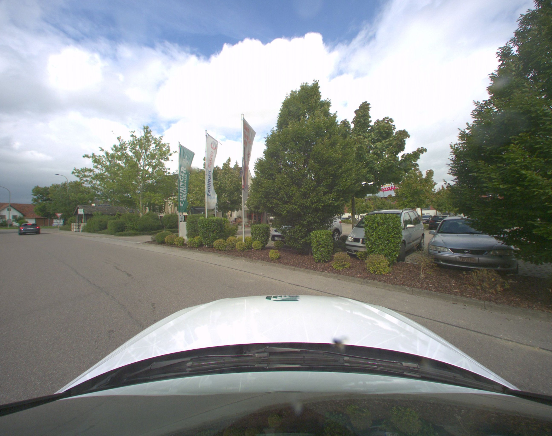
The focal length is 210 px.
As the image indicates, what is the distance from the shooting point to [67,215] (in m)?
36.7

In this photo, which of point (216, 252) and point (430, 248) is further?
point (216, 252)

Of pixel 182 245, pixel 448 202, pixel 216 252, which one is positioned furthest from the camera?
pixel 182 245

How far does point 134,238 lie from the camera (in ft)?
61.5

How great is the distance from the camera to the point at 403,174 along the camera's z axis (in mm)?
9809

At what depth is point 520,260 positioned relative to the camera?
3601 millimetres

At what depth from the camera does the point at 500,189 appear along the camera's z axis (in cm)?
314

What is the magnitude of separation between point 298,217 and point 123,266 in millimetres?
6307

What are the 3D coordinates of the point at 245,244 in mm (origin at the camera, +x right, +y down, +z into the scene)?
(-1508, 1186, 9062)

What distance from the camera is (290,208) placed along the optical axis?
6.11 meters

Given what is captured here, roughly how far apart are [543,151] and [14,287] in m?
10.7

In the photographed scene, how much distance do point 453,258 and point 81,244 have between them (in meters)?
21.8

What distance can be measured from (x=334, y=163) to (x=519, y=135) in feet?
12.0

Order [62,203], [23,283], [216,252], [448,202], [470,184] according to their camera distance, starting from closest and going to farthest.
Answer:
[470,184] < [448,202] < [23,283] < [216,252] < [62,203]

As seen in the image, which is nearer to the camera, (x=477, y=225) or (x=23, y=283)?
(x=477, y=225)

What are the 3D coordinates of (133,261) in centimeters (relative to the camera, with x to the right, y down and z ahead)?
(-579, 174, 817)

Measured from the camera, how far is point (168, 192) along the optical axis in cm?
3070

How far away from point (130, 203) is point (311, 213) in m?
43.9

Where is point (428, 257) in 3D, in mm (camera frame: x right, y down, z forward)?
(3773, 1018, 5247)

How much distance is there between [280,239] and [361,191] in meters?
4.88

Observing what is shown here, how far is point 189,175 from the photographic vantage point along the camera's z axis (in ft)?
49.3

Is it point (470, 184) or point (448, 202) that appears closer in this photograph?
point (470, 184)

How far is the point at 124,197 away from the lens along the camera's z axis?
44709 mm
